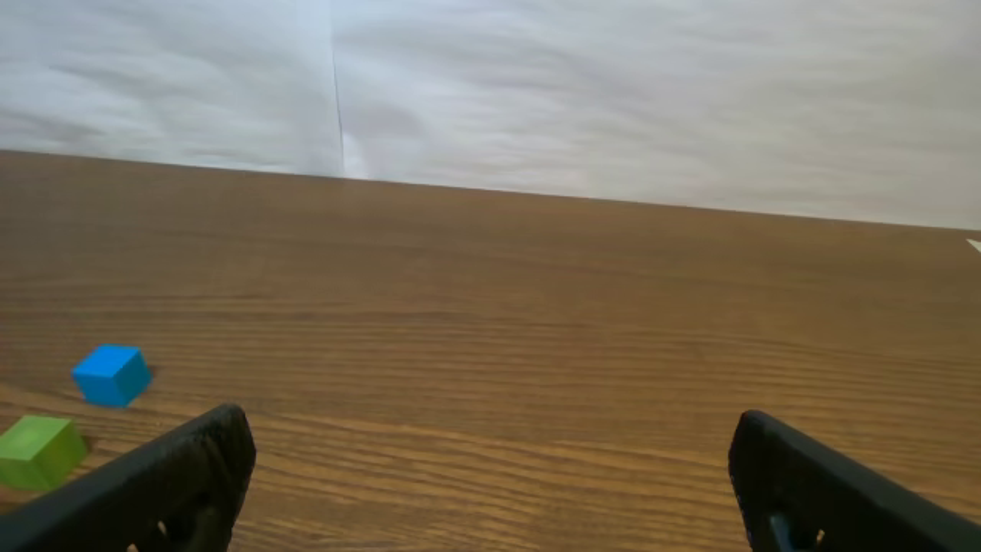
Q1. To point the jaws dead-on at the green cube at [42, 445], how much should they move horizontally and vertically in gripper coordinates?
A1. left 232 millimetres, then down 122 millimetres

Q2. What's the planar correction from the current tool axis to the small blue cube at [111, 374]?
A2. left 235 millimetres, then down 122 millimetres

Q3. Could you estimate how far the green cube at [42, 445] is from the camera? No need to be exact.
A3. ~256 millimetres

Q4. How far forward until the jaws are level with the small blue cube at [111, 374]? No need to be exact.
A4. ~164 millimetres

